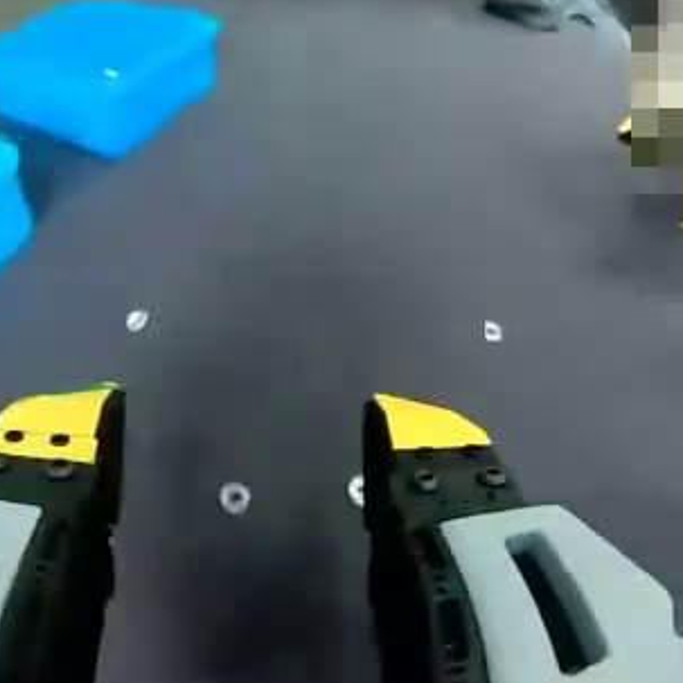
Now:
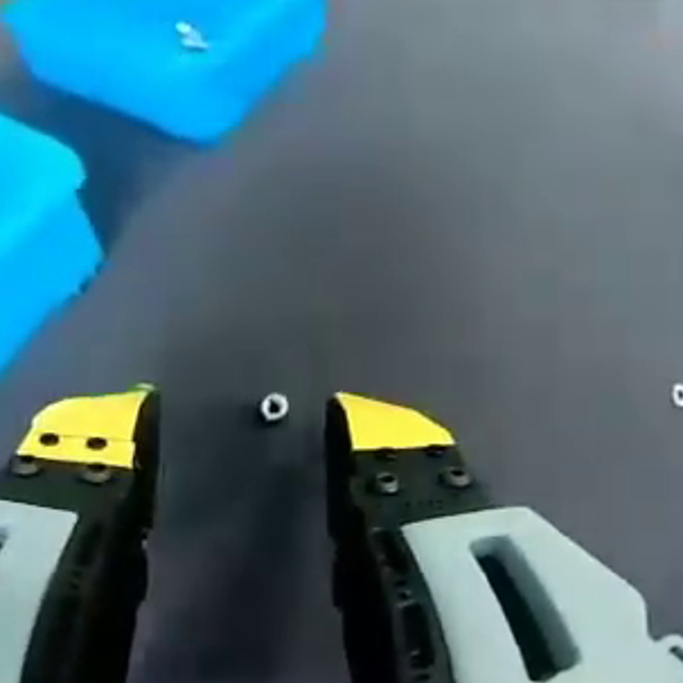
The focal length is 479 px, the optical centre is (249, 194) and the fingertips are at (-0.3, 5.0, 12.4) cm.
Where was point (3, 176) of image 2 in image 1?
out of view
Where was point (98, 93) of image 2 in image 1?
[40, 120]
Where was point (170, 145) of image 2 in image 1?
[90, 157]
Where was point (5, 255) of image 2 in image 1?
out of view
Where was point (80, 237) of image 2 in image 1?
[14, 210]
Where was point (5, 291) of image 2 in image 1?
out of view
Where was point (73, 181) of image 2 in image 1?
[13, 166]
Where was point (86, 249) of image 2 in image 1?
[18, 220]
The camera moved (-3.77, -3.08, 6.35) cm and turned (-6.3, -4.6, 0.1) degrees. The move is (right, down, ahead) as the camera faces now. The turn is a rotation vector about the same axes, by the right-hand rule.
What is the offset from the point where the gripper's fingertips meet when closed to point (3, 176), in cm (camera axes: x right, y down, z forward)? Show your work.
In image 1: out of view, so can't triangulate
Depth ≈ 17.2 cm
Right of the camera ≈ -9.8 cm
Down from the camera ≈ -0.7 cm
From the fingertips = (right, down, depth) − fingertips = (-9.8, -0.7, 17.2) − (-0.3, 5.0, 12.4) = (-9.5, -5.7, 4.8) cm
Is that point where the fingertips would close? no
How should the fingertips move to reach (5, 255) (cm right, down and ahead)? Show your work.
In image 1: out of view, so can't triangulate
Depth ≈ 13.3 cm
Right of the camera ≈ -7.5 cm
Down from the camera ≈ 1.9 cm
From the fingertips = (right, down, depth) − fingertips = (-7.5, 1.9, 13.3) − (-0.3, 5.0, 12.4) = (-7.2, -3.1, 0.9) cm
Is that point where the fingertips would close? no
